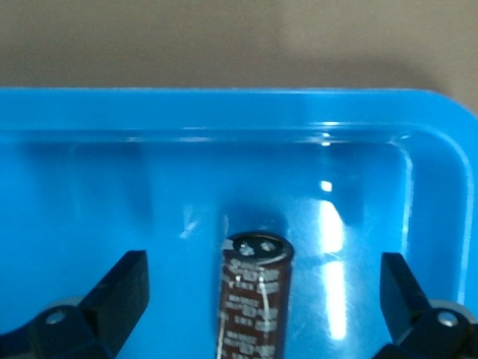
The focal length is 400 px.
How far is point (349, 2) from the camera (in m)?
0.163
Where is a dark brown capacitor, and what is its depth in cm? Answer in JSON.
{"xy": [255, 296], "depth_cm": 15.0}
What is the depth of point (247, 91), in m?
0.136
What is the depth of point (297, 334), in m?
0.185
